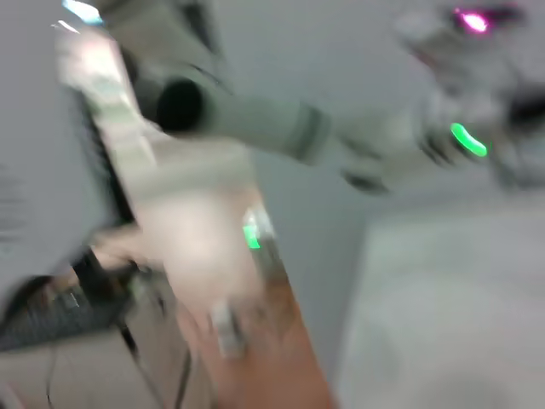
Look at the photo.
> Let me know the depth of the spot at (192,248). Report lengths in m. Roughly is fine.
2.87 m
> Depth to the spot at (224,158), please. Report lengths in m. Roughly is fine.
4.40 m
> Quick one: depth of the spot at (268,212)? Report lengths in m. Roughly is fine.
0.87 m
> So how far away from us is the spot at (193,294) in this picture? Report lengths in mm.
2363 mm
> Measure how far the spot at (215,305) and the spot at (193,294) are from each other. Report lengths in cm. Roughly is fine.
20 cm
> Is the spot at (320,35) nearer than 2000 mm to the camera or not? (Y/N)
Y
